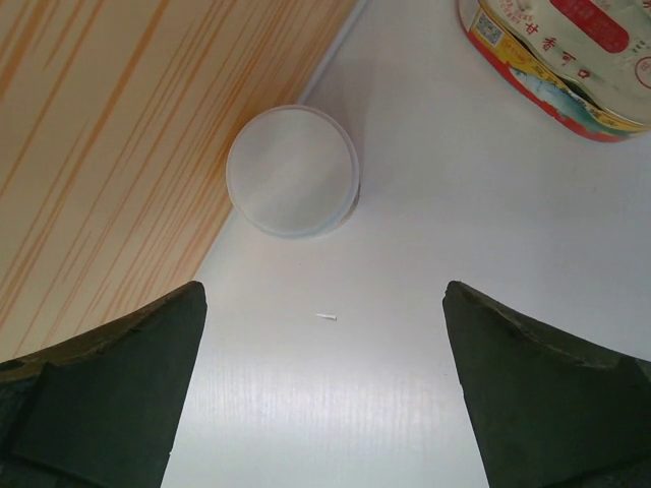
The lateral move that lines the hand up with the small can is 13 centimeters to the right.
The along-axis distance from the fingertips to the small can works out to 13 centimeters.
